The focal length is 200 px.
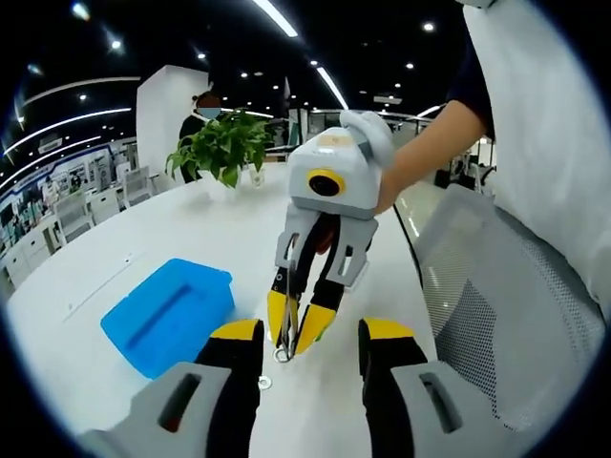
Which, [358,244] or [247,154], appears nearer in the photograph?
[358,244]

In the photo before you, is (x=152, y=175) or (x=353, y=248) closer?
(x=353, y=248)

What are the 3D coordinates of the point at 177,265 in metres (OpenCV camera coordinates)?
(-0.201, 0.055, 0.254)

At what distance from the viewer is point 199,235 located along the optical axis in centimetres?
44.3

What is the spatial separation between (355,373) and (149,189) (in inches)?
120.73

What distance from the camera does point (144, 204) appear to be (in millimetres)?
746

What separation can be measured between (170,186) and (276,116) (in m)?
3.598

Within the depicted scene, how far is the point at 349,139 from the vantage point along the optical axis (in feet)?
0.435

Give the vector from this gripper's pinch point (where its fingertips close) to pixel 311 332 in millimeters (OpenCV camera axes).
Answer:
(-2, 20, 24)

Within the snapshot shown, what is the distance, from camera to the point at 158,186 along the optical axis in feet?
7.604

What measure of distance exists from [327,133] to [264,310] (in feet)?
0.717

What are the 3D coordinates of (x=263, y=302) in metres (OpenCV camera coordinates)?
(-0.062, 0.100, 0.257)

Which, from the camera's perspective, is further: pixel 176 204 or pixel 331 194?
pixel 176 204

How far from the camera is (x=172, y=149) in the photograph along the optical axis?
2378 millimetres

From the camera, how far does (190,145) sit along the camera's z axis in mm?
571

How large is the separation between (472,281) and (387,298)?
132 millimetres

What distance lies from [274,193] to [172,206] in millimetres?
435

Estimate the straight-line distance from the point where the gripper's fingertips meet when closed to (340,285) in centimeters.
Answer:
4.4

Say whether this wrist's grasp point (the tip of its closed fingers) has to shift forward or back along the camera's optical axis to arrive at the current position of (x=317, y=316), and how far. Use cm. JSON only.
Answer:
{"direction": "forward", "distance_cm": 2.7}

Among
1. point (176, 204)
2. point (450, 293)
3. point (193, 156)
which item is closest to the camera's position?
point (450, 293)

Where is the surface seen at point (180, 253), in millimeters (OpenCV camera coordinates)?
(-275, 51, 365)

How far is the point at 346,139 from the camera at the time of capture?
0.436 feet

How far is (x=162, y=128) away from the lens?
2126 millimetres

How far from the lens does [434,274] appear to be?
12.36 inches

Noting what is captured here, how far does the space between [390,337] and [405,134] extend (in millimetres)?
6331

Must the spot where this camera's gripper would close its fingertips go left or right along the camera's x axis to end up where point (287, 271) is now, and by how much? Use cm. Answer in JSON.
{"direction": "left", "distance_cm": 2.1}

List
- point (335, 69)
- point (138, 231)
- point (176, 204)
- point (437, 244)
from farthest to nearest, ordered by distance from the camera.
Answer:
point (335, 69)
point (176, 204)
point (138, 231)
point (437, 244)
